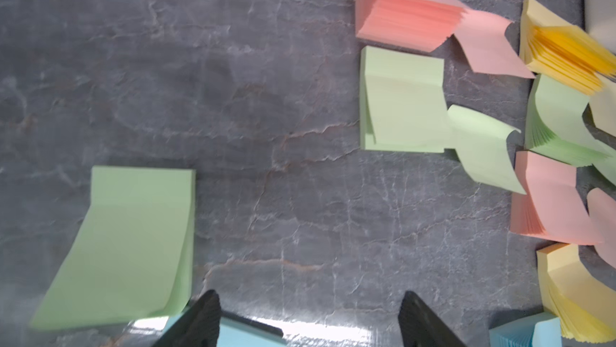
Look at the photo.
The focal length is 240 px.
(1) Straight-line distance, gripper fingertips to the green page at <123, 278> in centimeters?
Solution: 8.7
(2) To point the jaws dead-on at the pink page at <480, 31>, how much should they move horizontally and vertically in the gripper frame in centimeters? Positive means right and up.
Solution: [16.9, 9.5]
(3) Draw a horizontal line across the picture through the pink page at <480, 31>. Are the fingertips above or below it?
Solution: below
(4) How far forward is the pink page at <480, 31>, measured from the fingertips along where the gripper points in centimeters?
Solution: 20.0
